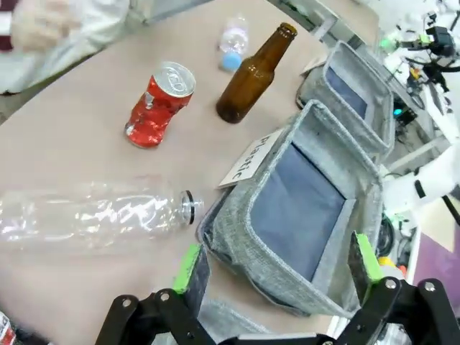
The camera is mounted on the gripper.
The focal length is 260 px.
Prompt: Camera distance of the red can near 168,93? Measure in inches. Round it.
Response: 10 in

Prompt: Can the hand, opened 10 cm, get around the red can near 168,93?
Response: yep

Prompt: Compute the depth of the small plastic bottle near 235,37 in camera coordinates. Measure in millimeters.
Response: 468 mm

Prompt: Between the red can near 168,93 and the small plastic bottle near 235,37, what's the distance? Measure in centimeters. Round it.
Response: 29 cm

